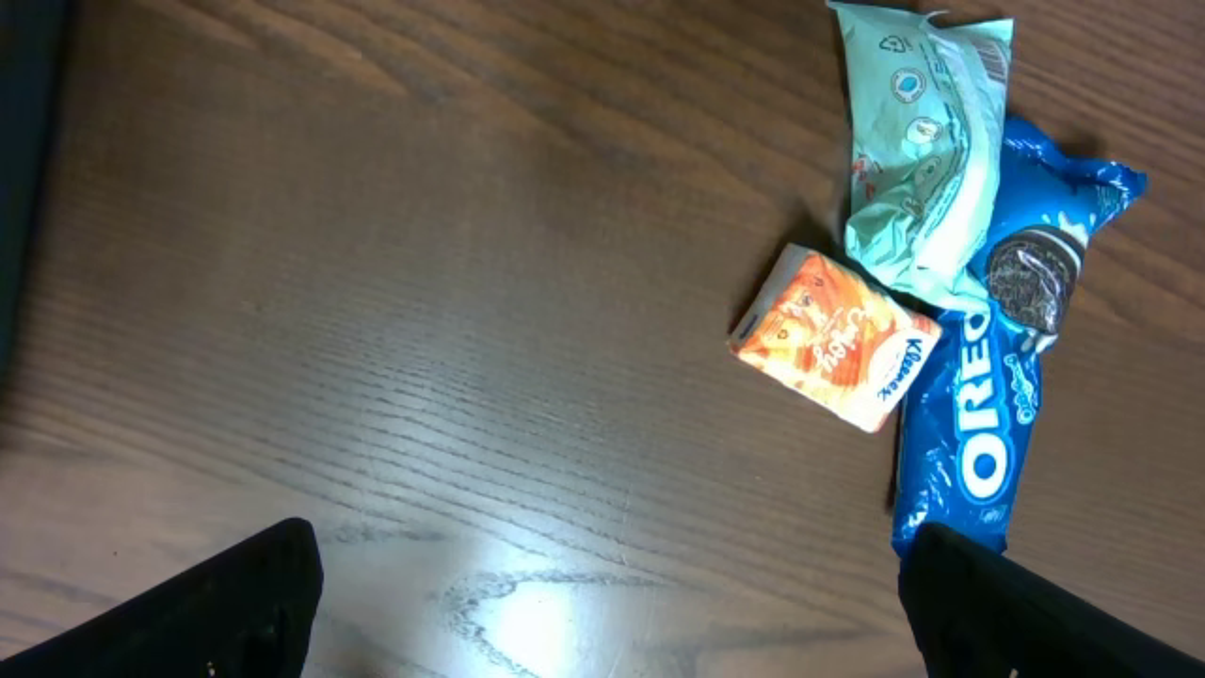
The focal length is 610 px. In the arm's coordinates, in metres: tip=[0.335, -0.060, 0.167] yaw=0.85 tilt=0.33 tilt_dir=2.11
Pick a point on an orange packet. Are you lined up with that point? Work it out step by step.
Orange packet: pixel (825, 336)
Where the gripper would land: (562, 360)
Gap right in the image ≈ 0.105 m
Gap up in the image ≈ 0.015 m
Image right, in the arm's axes = (cos(yaw), sin(yaw)) = (cos(0.85), sin(0.85)) = (0.660, 0.751)
Image up, in the arm's axes = (-sin(yaw), cos(yaw)) = (-0.751, 0.660)
Move = gap right × image right + gap up × image up = 0.105 × (0.660, 0.751) + 0.015 × (-0.751, 0.660) = (0.058, 0.089) m
Target = tip + move = (0.335, -0.060) + (0.058, 0.089) = (0.393, 0.029) m
Length of the move = √(0.058² + 0.089²) = 0.106 m
Lined up (within 0.02 m)? 0.106 ≥ 0.02, so no
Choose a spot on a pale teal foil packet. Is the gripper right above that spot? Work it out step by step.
Pale teal foil packet: pixel (927, 68)
Where the gripper would land: (562, 360)
Gap right in the image ≈ 0.136 m
Gap up in the image ≈ 0.118 m
Image right, in the arm's axes = (cos(yaw), sin(yaw)) = (cos(0.85), sin(0.85)) = (0.660, 0.751)
Image up, in the arm's axes = (-sin(yaw), cos(yaw)) = (-0.751, 0.660)
Move = gap right × image right + gap up × image up = 0.136 × (0.660, 0.751) + 0.118 × (-0.751, 0.660) = (0.001, 0.180) m
Target = tip + move = (0.335, -0.060) + (0.001, 0.180) = (0.336, 0.120) m
Length of the move = √(0.001² + 0.180²) = 0.180 m
Lined up (within 0.02 m)? 0.180 ≥ 0.02, so no
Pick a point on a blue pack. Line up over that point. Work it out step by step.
Blue pack: pixel (972, 402)
Where the gripper would land: (562, 360)
Gap right in the image ≈ 0.175 m
Gap up in the image ≈ -0.013 m
Image right, in the arm's axes = (cos(yaw), sin(yaw)) = (cos(0.85), sin(0.85)) = (0.660, 0.751)
Image up, in the arm's axes = (-sin(yaw), cos(yaw)) = (-0.751, 0.660)
Move = gap right × image right + gap up × image up = 0.175 × (0.660, 0.751) + (-0.013) × (-0.751, 0.660) = (0.125, 0.123) m
Target = tip + move = (0.335, -0.060) + (0.125, 0.123) = (0.460, 0.063) m
Length of the move = √(0.125² + 0.123²) = 0.175 m
Lined up before moving (within 0.02 m)? 0.175 ≥ 0.02, so no
